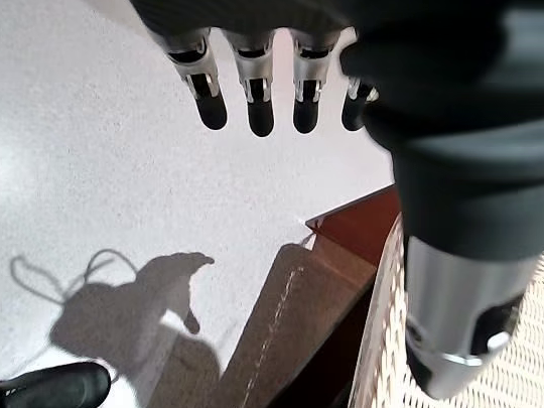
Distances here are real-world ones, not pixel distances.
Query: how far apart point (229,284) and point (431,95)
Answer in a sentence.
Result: The distance of point (229,284) from point (431,95) is about 49.7 cm.
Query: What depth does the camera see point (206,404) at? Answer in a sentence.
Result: Seen from the camera, point (206,404) lies at a depth of 43.7 cm.
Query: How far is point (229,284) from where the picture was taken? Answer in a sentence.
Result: Seen from the camera, point (229,284) lies at a depth of 51.6 cm.
